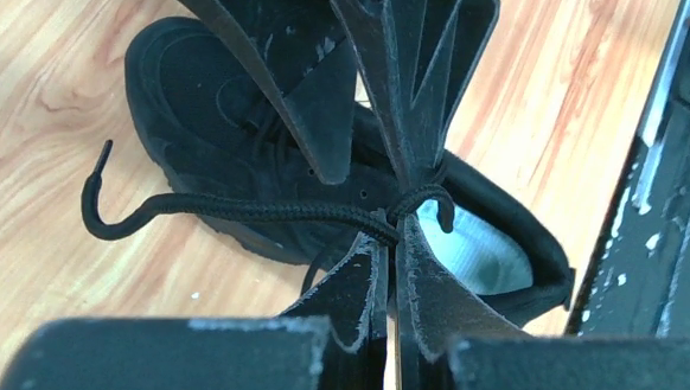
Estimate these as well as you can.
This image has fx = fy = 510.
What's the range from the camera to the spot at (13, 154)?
31.5 centimetres
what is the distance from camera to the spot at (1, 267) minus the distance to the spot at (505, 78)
-7.8 centimetres
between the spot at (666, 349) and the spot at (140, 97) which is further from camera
the spot at (140, 97)
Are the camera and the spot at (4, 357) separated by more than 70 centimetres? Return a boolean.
false
